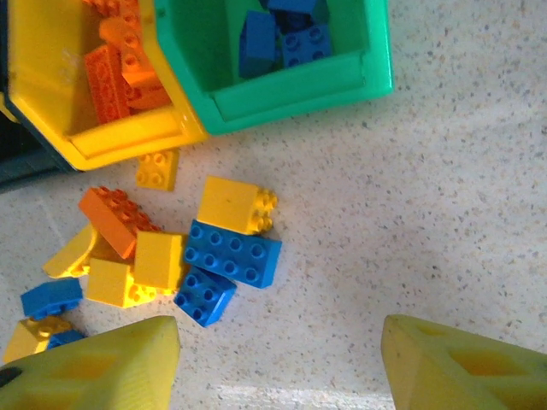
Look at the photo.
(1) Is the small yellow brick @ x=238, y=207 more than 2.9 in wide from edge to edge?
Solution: No.
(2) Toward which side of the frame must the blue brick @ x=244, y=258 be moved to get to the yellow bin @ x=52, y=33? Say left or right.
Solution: Left.
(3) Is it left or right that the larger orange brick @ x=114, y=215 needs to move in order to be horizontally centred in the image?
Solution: Right.
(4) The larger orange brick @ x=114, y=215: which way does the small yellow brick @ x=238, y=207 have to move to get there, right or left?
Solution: Left.
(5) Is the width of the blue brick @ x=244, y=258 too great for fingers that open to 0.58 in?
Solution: Yes.
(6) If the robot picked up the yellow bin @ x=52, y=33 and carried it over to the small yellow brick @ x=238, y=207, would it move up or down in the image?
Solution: Down.
